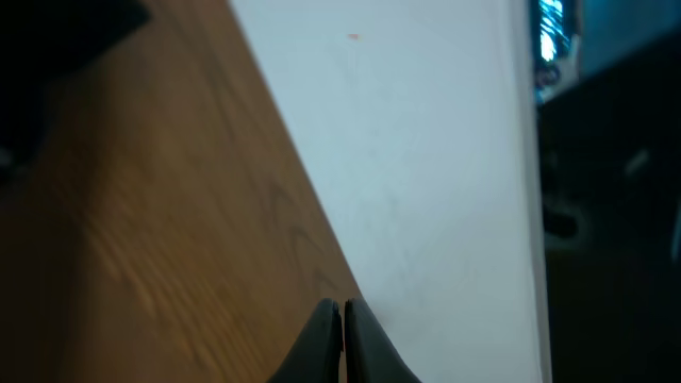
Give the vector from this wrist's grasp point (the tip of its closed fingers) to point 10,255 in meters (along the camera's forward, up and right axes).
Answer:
(0.171, -0.016, -0.258)

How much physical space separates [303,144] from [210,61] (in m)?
0.21

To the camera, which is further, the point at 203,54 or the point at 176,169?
the point at 203,54

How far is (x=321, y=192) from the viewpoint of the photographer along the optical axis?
2.168ft

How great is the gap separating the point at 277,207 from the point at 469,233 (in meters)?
0.33

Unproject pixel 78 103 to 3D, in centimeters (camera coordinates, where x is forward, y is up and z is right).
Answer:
(31.5, 8.2, -24.4)

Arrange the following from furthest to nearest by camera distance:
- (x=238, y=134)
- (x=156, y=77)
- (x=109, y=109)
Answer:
(x=238, y=134) > (x=156, y=77) > (x=109, y=109)

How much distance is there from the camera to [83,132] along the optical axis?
0.32 meters

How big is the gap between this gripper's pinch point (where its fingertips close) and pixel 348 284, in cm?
68.4

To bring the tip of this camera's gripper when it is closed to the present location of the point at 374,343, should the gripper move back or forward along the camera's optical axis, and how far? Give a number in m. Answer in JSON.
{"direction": "back", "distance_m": 0.028}

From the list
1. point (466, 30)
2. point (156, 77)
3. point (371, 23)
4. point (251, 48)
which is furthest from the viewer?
point (251, 48)

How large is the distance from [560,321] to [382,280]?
47.3 centimetres

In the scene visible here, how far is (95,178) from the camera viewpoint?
324 mm

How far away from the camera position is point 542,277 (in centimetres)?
63.4

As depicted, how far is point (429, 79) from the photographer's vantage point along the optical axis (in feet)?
1.56

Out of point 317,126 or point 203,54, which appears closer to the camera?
point 203,54

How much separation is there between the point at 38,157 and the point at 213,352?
11.22 inches

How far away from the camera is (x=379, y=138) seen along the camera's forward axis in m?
0.55

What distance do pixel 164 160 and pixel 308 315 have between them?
1.206 feet

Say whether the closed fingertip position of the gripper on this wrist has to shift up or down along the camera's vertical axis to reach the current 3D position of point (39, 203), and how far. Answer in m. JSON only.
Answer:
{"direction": "up", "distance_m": 0.024}

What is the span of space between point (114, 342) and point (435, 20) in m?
0.50

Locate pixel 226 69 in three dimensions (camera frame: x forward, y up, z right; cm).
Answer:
(48.3, 17.2, -16.4)

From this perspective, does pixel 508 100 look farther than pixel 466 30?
Yes

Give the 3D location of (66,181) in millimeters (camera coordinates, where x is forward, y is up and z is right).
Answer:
(303, 9, -245)

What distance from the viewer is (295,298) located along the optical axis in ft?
1.92

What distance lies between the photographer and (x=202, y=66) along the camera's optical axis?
1.467ft

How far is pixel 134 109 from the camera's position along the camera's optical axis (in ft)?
1.19
